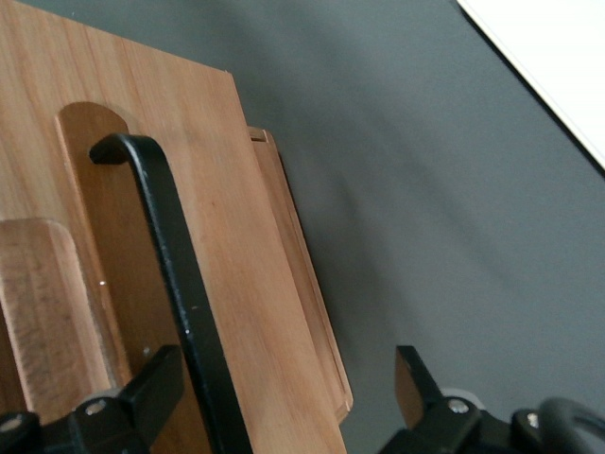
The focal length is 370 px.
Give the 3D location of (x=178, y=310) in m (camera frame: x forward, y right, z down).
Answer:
(0.129, -0.046, 0.030)

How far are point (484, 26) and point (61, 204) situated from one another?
0.33 meters

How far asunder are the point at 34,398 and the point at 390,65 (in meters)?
0.35

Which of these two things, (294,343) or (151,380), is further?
(294,343)

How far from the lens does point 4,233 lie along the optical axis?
0.13 m

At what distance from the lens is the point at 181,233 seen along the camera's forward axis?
13.9 cm

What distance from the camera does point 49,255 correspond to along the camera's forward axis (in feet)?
0.46

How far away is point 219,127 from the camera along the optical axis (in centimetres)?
23.2

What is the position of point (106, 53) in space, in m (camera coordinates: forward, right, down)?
(0.185, -0.103, -0.089)

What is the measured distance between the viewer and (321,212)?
0.41m

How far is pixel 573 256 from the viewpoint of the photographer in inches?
11.36

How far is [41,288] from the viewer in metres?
0.14

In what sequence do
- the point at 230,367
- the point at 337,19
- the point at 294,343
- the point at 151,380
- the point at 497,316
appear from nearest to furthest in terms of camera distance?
1. the point at 151,380
2. the point at 230,367
3. the point at 294,343
4. the point at 497,316
5. the point at 337,19

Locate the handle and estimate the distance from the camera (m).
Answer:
[175, 274], 0.131 m

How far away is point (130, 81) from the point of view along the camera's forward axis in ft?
0.63

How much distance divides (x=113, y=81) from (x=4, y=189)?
0.08 m

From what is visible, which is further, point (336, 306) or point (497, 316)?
point (336, 306)

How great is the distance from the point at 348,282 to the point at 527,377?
184 mm
